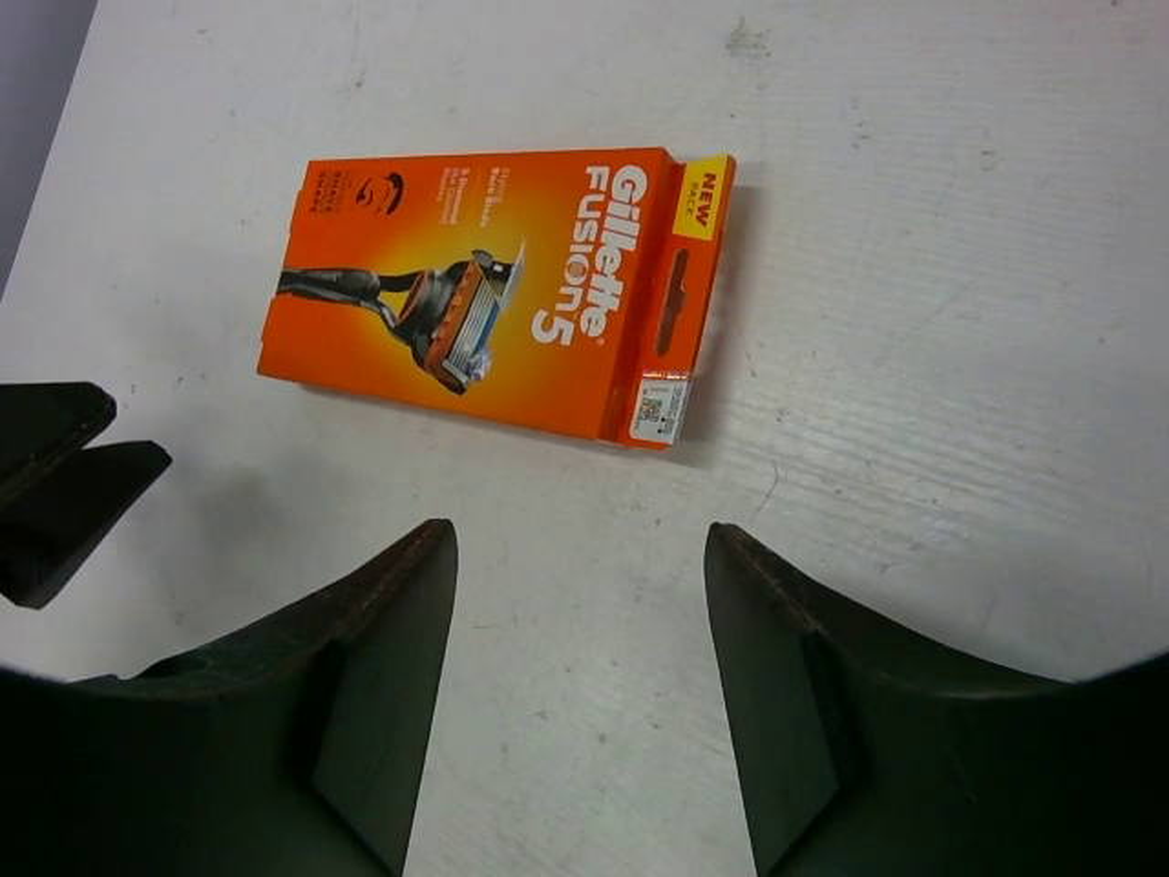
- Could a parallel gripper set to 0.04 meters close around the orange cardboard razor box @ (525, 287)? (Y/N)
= N
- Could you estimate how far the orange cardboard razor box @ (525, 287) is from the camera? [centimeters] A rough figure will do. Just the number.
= 25
